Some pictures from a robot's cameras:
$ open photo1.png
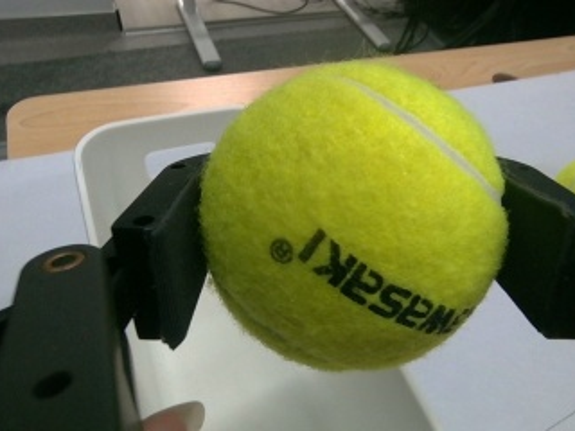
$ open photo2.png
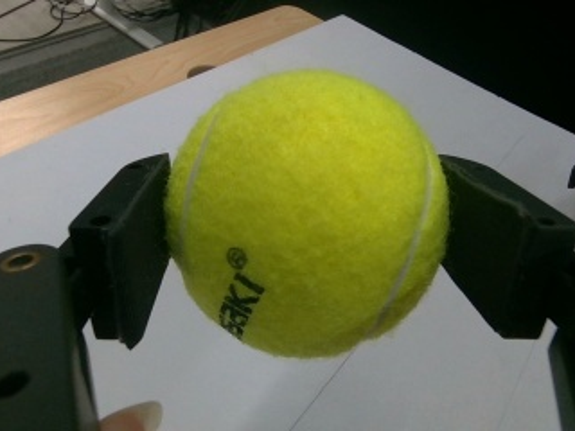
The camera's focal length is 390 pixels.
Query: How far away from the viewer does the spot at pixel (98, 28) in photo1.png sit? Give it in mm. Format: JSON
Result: {"estimate_mm": 1601}
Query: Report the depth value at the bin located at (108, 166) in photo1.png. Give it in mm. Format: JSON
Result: {"estimate_mm": 213}
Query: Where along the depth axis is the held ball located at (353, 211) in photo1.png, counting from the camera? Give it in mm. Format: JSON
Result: {"estimate_mm": 54}
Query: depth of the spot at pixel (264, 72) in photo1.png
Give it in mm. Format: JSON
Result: {"estimate_mm": 435}
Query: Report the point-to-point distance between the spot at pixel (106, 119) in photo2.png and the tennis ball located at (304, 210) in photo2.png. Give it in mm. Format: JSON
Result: {"estimate_mm": 351}
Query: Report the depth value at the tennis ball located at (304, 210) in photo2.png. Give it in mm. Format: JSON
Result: {"estimate_mm": 61}
